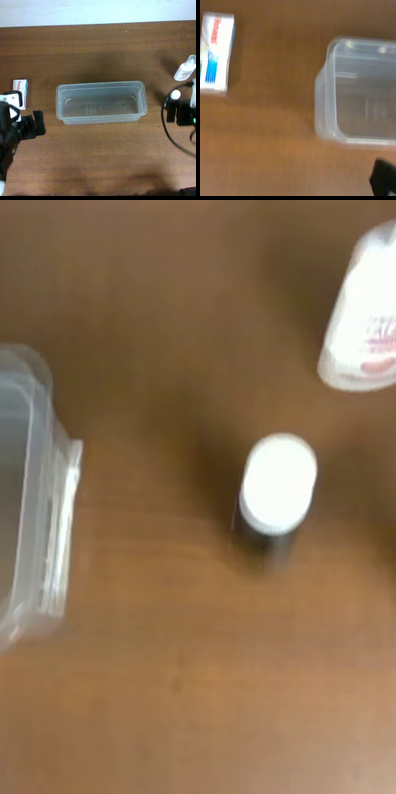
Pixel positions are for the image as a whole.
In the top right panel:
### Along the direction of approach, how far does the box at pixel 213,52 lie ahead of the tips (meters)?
About 0.227 meters.

